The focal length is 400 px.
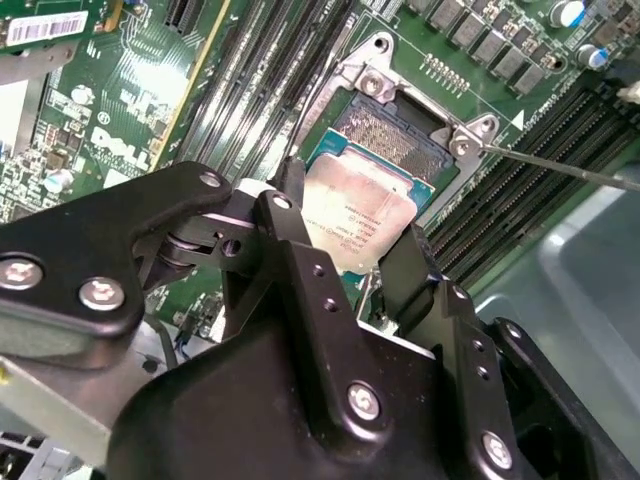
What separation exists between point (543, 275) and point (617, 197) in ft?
0.154

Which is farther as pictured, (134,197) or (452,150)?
(452,150)

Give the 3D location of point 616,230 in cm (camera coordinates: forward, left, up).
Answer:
(16.9, -12.8, 0.3)

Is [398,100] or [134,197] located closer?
[134,197]

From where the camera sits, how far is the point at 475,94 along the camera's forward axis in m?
0.161

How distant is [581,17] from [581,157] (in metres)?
0.058

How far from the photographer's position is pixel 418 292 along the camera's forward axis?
13.2 cm

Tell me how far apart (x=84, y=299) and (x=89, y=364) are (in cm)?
1.0

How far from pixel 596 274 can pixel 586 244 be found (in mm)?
18

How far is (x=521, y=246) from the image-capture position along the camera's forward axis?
198 mm

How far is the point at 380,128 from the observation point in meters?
0.167

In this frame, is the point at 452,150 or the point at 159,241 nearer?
the point at 159,241

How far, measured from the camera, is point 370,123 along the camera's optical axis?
0.166m

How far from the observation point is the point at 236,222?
0.345 feet

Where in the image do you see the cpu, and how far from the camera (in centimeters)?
(355,210), 14.9 centimeters

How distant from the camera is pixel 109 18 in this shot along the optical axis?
0.139 metres

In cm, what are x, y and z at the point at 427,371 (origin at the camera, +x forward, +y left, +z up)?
(9.0, -2.5, -3.1)

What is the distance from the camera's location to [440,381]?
88 millimetres
